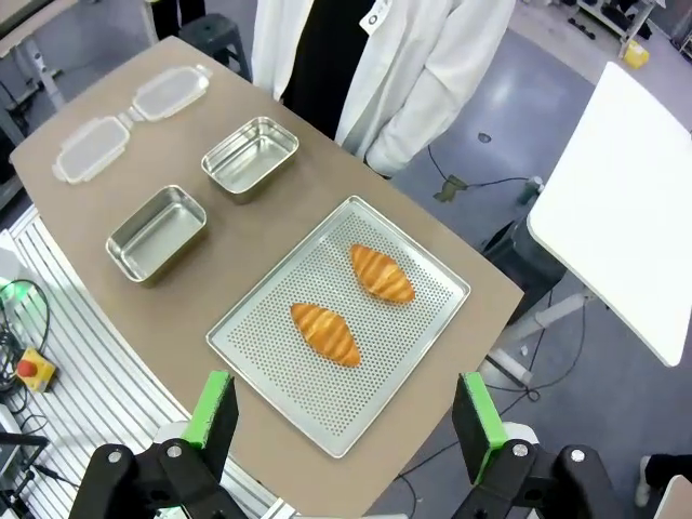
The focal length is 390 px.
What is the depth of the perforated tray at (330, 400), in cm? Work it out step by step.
Physical size ≈ 30.8 cm
Edges: (277, 265), (407, 377)
Apparent size = sqrt((407 - 277)^2 + (377 - 265)^2) = 172 px
Distance from the camera = focal length * physical size / apparent size = 390 * 30.8 / 172 = 69.8 cm
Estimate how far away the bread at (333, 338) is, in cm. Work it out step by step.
Physical size ≈ 14.6 cm
Edges: (294, 304), (359, 361)
Apparent size = sqrt((359 - 294)^2 + (361 - 304)^2) = 86 px
Distance from the camera = focal length * physical size / apparent size = 390 * 14.6 / 86 = 66.2 cm
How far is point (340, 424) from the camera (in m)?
0.620
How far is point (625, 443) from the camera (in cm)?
150.9
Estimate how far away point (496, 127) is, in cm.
219.6
